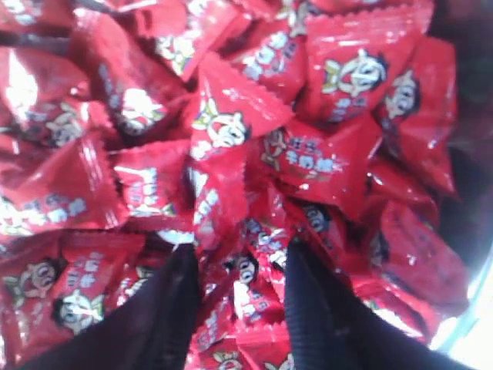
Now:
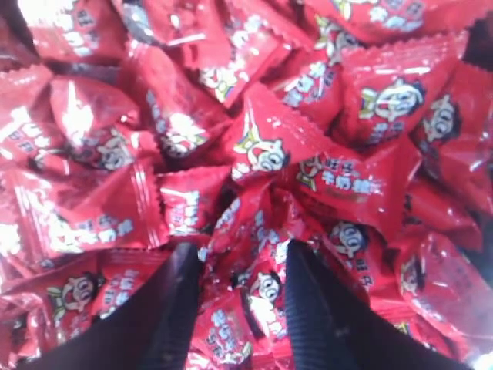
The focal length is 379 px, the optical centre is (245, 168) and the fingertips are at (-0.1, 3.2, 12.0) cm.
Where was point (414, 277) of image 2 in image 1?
[379, 250]
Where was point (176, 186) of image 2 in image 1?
[132, 163]
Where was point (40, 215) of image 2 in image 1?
out of view
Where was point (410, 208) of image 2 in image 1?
[370, 187]
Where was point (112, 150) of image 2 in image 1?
[62, 127]
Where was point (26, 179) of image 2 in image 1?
out of view
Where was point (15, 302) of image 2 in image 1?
out of view
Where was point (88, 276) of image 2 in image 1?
[49, 262]
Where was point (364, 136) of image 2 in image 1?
[327, 112]
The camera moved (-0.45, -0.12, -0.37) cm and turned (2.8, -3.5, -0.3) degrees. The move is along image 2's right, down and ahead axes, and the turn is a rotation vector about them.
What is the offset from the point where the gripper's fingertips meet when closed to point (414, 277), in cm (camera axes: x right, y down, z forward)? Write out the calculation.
Match in image 1: (379, 250)
Lens distortion: small
Without the rotation = (379, 250) rotated by (-2.8, 3.5, 0.3) degrees = (407, 273)
Parallax in x = 407 − 414 = -7 px, too small to triangulate
Depth by eye ≈ 10.9 cm
Right of the camera = (x − centre x) × depth ÷ focal length = (414 − 245) × 10.9 ÷ 379 = 4.9 cm
Down from the camera = (y − centre y) × depth ÷ focal length = (277 − 168) × 10.9 ÷ 379 = 3.1 cm
From the fingertips = (right, down, depth) − fingertips = (4.9, 3.1, 10.9) − (-0.1, 3.2, 12.0) = (5.0, -0.1, -1.1) cm
Would the fingertips close on that exact spot? maybe
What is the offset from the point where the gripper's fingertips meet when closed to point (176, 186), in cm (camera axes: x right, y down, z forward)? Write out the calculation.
Match in image 1: (132, 163)
Lens distortion: small
Without the rotation = (132, 163) rotated by (-2.8, 3.5, 0.3) degrees = (157, 181)
Parallax in x = 157 − 176 = -19 px
Pixels from centre = 157 − 245 = -88 px
Depth = (focal length × move right − pixels from centre × move ahead) ÷ parallax = (379 × (-0.45) − (-88) × (-0.37)) ÷ (-19) = (-170.55 − 32.56) ÷ (-19) = -203.11 ÷ (-19) = 10.7 cm
Right of the camera = (x − centre x) × depth ÷ focal length = (176 − 245) × 10.7 ÷ 379 = -1.9 cm
Down from the camera = (y − centre y) × depth ÷ focal length = (186 − 168) × 10.7 ÷ 379 = 0.5 cm
From the fingertips = (right, down, depth) − fingertips = (-1.9, 0.5, 10.7) − (-0.1, 3.2, 12.0) = (-1.8, -2.7, -1.3) cm
Would the fingertips close on that exact spot? no
